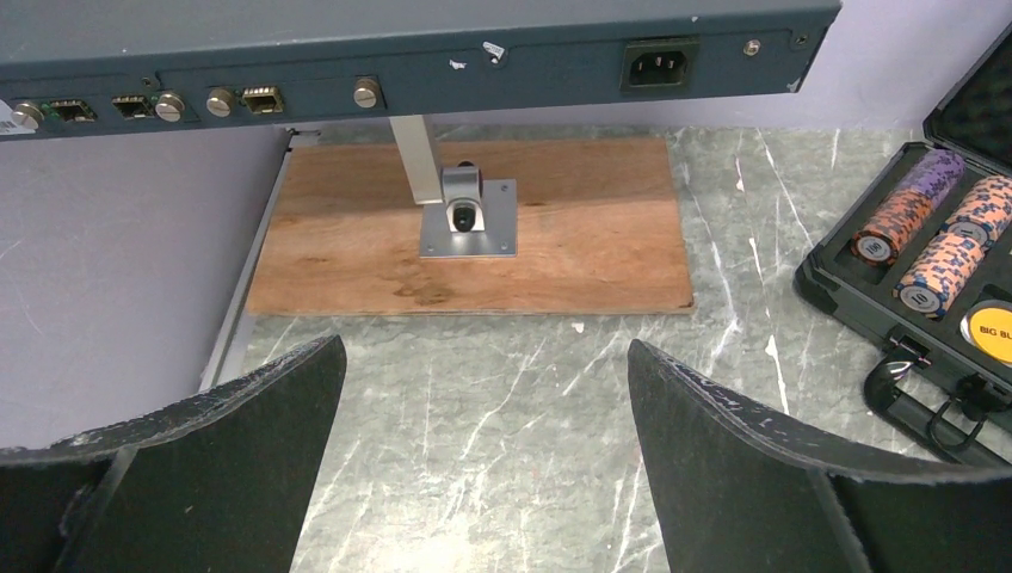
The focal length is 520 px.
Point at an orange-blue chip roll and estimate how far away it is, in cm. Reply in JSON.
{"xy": [929, 287], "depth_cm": 42.0}
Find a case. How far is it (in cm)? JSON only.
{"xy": [845, 285], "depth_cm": 44.4}
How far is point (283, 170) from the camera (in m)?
0.621
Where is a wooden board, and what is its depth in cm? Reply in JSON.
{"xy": [599, 263], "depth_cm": 51.4}
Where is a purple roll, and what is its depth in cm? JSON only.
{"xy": [932, 178], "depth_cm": 47.3}
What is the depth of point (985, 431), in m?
0.418
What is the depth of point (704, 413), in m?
0.092
